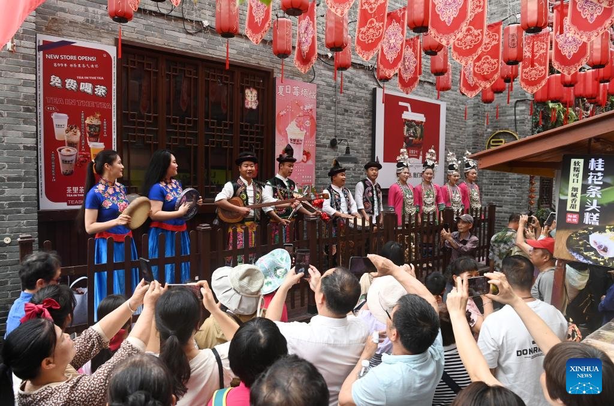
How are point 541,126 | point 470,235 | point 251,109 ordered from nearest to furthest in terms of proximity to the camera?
1. point 470,235
2. point 251,109
3. point 541,126

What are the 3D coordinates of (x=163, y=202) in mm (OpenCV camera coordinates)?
(-1422, -6, 4582)

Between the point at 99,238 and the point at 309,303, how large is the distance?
204 centimetres

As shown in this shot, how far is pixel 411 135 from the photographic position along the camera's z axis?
33.9ft

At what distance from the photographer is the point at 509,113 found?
39.3 feet

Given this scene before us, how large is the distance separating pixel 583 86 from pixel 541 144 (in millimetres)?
7393

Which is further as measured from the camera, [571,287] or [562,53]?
[562,53]

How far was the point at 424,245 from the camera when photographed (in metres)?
6.12

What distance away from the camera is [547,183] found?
39.3ft

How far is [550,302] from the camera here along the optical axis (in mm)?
3844

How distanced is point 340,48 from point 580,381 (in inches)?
197

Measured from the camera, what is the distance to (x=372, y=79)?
9.60m

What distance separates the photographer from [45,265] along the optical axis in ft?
8.98

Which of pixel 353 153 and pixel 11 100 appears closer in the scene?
pixel 11 100

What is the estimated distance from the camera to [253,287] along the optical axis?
252 cm

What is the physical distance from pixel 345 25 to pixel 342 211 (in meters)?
2.69

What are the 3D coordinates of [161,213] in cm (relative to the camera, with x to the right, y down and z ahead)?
(-140, 10, 445)

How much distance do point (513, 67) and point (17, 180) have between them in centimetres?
796

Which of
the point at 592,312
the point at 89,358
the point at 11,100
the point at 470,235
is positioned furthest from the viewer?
the point at 470,235

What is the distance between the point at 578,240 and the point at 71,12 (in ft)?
19.5

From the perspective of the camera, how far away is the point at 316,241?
4691 millimetres

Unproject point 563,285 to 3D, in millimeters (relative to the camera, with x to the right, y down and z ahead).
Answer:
(2127, 682, 3838)

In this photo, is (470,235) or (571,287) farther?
(470,235)
